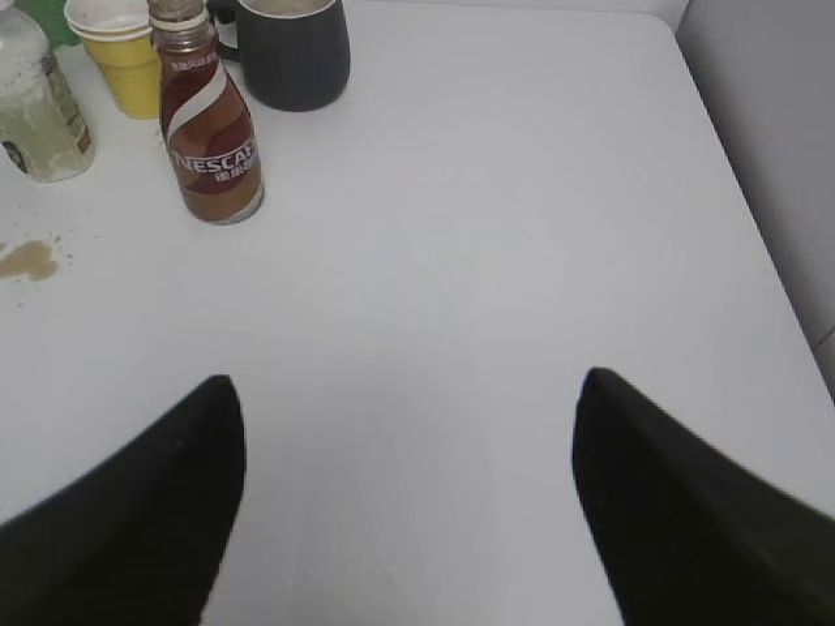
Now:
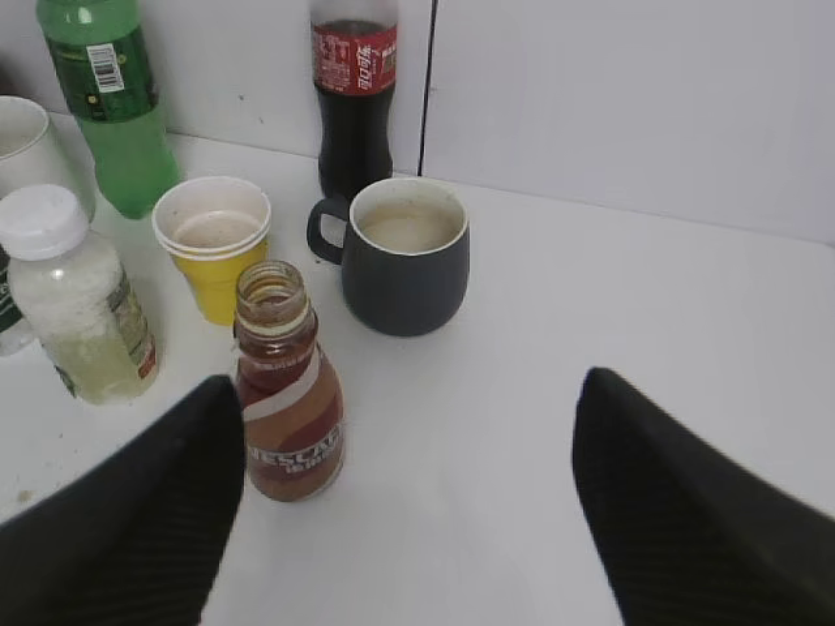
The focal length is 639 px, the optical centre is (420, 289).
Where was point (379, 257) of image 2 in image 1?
[268, 30]
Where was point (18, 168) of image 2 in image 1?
out of view
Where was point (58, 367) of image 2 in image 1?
[7, 141]
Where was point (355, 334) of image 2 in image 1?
[262, 115]
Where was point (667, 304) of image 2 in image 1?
[520, 69]
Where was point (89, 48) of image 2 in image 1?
out of view
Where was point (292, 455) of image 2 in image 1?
[218, 160]
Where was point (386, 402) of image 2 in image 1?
[296, 157]
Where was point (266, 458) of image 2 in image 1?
[198, 166]
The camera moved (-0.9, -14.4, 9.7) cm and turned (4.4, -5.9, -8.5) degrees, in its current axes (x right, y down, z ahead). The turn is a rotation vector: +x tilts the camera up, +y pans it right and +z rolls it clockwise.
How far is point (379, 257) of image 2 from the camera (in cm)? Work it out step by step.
Match in image 1: (268, 30)
Lens distortion: small
Corrected for the turn = (268, 30) rotated by (-4.4, 5.9, 8.5) degrees = (374, 75)
Parallax in y = 75 - 257 = -182 px
Pixels from centre = 75 - 289 = -214 px
Depth = (focal length * move down - pixels from centre * move ahead) / parallax = (639 * (-14.4) - (-214) * 9.7) / (-182) = (-9201.6 - (-2075.8)) / (-182) = -7125.8 / (-182) = 39.2 cm
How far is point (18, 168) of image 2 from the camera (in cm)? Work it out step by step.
Match in image 1: out of view, so can't triangulate
Estimated depth ≈ 43.2 cm
